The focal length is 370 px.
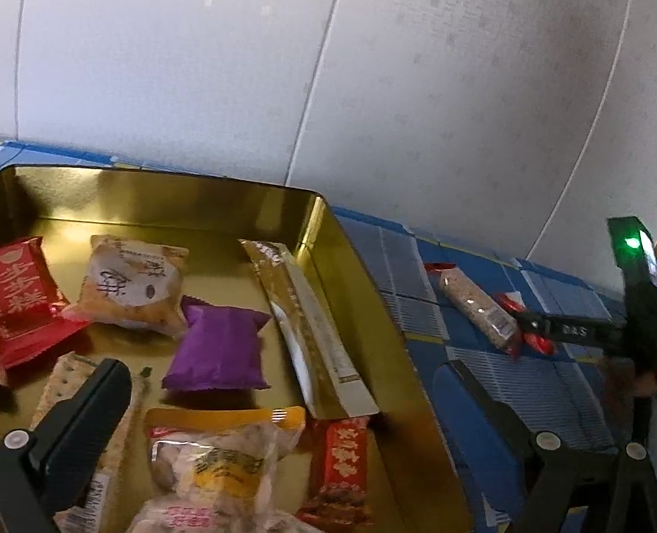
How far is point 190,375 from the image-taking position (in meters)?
0.166

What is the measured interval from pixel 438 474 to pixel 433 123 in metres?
0.373

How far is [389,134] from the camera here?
0.402 metres

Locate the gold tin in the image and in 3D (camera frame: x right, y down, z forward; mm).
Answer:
[166, 196], at (-126, -55, 262)

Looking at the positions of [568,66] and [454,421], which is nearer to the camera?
[454,421]

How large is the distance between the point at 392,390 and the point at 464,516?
0.082 meters

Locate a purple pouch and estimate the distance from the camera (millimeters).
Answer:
(220, 351), 178 millimeters

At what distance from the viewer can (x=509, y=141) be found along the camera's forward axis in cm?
41.5

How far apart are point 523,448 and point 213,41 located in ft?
1.339

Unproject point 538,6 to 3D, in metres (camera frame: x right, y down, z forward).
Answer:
(0.271, -0.307, 0.306)

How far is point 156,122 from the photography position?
1.193 ft

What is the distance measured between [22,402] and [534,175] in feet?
1.905

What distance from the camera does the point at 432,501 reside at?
13.6cm

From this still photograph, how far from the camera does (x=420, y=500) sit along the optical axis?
0.472 feet

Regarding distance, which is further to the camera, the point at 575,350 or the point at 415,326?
the point at 575,350

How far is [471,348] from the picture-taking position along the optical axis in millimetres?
285

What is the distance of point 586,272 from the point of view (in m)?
0.562

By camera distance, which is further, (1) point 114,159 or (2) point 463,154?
(2) point 463,154

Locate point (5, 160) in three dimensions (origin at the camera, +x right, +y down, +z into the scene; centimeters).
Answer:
(-36.3, -12.0, 28.3)
